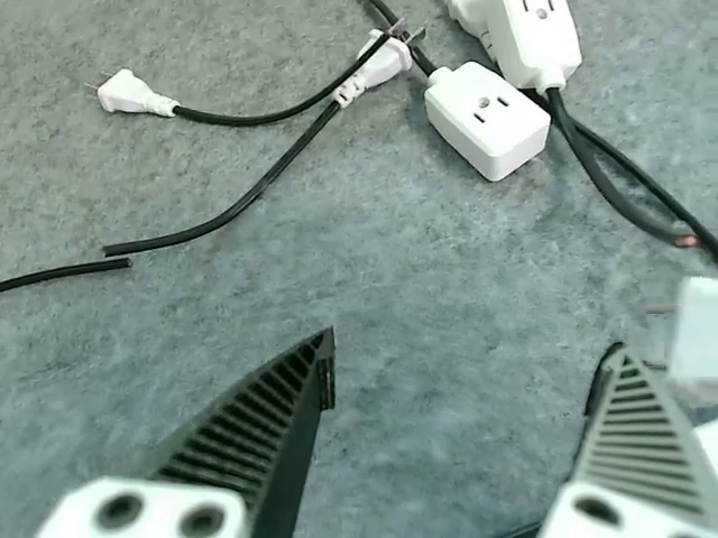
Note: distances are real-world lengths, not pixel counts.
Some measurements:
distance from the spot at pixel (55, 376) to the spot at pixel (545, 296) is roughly 8 in
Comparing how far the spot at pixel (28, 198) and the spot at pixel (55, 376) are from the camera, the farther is the spot at pixel (28, 198).
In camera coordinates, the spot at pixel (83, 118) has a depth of 11 in.
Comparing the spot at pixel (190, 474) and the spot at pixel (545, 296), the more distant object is the spot at pixel (545, 296).
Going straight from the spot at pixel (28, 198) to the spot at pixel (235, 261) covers 5 in.
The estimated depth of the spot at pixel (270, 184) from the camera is 9 in.
